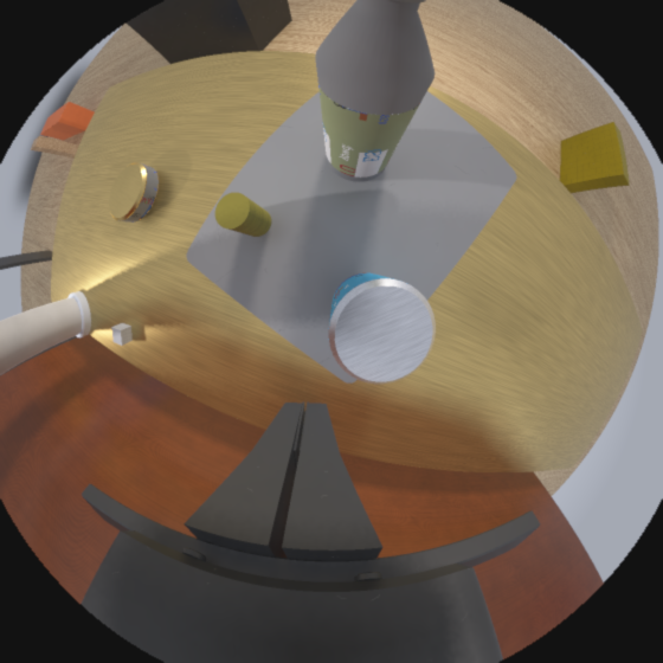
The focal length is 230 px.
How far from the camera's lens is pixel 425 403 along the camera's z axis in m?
0.287

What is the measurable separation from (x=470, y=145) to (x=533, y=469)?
70.6 cm

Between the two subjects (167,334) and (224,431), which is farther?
(224,431)

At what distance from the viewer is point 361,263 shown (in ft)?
0.782

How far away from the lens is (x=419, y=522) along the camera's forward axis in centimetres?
33.4

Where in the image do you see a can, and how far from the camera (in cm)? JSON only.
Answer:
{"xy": [380, 328], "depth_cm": 14.5}

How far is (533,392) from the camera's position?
0.284 meters

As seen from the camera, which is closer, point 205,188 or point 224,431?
point 205,188

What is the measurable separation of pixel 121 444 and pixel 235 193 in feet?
1.458

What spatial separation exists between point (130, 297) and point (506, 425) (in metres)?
0.653

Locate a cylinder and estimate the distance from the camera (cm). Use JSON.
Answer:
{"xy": [242, 214], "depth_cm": 16.3}

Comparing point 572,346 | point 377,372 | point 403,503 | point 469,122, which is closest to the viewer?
point 377,372

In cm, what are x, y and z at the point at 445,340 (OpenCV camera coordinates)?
(14.1, 1.1, 26.1)

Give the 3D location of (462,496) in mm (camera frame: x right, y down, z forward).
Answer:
(338, 427, 420)

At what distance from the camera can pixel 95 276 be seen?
242 mm

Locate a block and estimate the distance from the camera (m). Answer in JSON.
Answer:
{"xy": [122, 334], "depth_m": 0.248}

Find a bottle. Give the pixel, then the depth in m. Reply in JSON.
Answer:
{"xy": [368, 96], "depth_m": 0.073}

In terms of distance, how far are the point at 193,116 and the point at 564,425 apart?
92.2 cm

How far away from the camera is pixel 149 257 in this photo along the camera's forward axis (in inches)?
9.33

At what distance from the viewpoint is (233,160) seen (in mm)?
204

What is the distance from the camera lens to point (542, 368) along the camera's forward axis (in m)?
0.271
